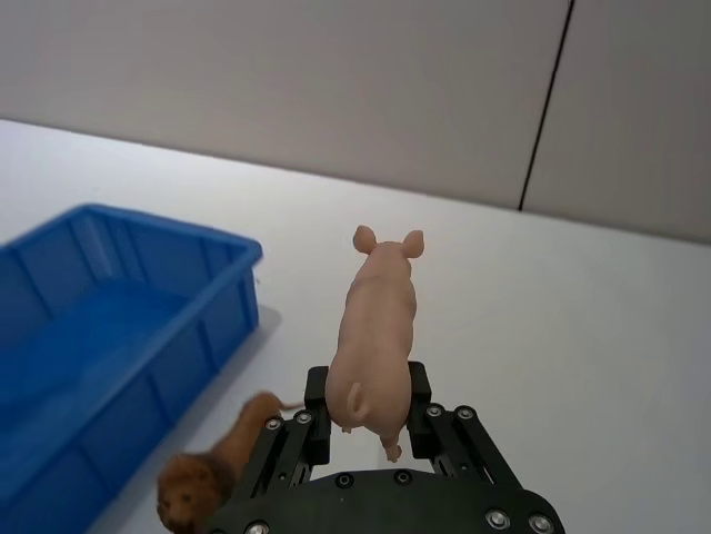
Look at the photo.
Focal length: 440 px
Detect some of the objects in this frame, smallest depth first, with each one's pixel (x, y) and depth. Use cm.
1. brown toy lion: [191, 487]; 17.9 cm
2. blue plastic bin: [112, 320]; 35.1 cm

